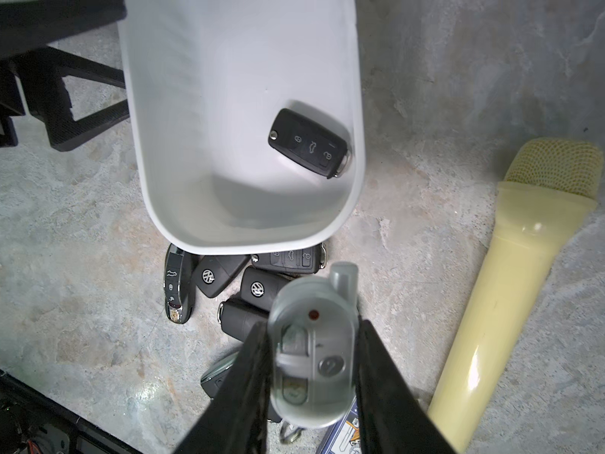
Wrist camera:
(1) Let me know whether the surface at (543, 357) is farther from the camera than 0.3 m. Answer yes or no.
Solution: No.
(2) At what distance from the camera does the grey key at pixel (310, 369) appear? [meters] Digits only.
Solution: 0.084
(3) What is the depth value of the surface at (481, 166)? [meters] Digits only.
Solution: 0.193
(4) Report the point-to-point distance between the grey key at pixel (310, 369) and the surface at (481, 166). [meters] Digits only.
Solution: 0.194
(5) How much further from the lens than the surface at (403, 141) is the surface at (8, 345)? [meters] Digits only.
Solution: 0.118
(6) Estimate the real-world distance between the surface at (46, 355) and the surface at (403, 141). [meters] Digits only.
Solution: 0.450
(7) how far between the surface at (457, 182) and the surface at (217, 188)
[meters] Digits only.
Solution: 0.205
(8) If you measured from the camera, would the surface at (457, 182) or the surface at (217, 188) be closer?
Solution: surface at (457, 182)
